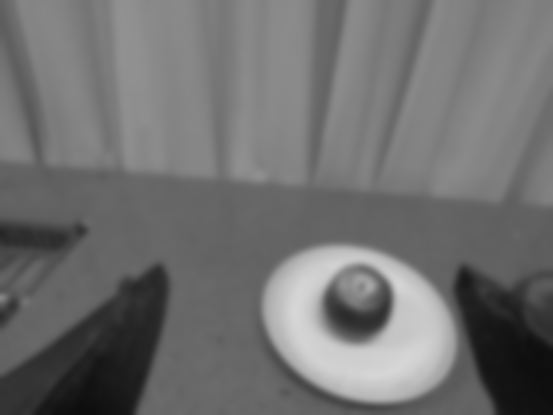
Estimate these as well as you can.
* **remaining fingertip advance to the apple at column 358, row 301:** 19.5 cm
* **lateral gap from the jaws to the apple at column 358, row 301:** 8.0 cm right
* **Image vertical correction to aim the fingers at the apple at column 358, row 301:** down
